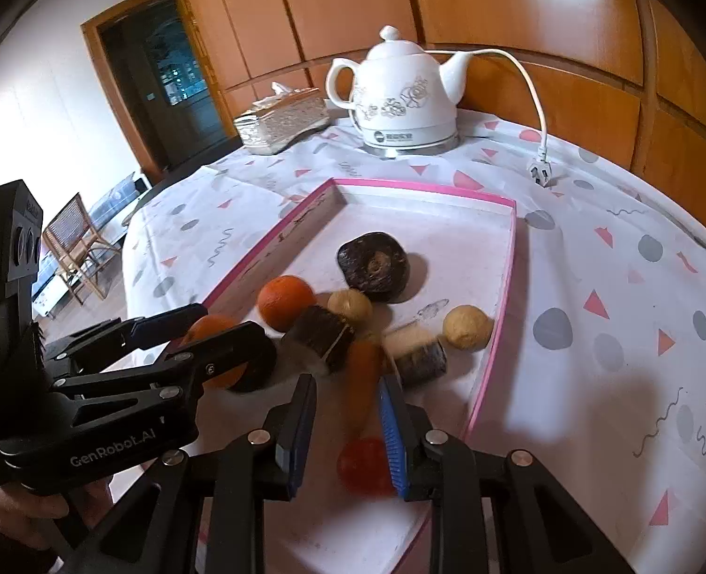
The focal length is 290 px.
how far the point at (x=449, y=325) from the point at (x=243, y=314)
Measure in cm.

15 cm.

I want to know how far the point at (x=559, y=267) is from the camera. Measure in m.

0.18 m.

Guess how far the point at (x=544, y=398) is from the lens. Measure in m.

0.13 m.

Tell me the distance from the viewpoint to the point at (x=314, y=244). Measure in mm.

261 mm.

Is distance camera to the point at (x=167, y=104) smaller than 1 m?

No.

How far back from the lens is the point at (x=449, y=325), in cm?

15 cm.

